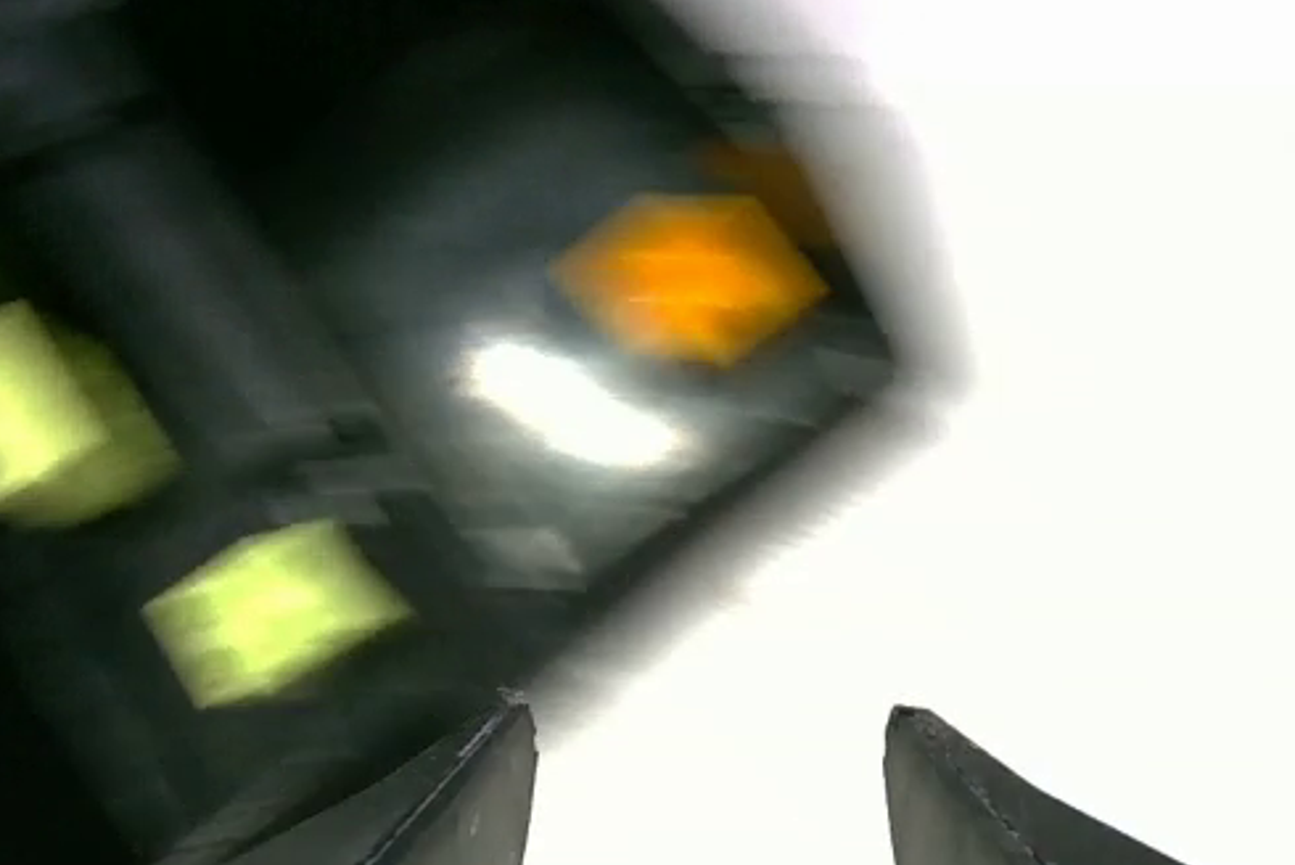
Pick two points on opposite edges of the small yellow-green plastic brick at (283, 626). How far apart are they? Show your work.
Real span ~ 3.6 cm
Edges: (237, 546), (310, 672)
Span in the image = sqrt((310 - 237)**2 + (672 - 546)**2) = 146 px
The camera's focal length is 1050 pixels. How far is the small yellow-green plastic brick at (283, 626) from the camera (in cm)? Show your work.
Depth = focal length * real span / span in the image = 1050 * 3.6 / 146 = 25.9 cm
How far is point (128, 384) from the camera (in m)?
0.283
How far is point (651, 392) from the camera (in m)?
0.273
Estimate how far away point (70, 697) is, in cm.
28.1
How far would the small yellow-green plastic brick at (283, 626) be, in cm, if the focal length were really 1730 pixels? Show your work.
Depth = focal length * real span / span in the image = 1730 * 3.6 / 146 = 42.7 cm
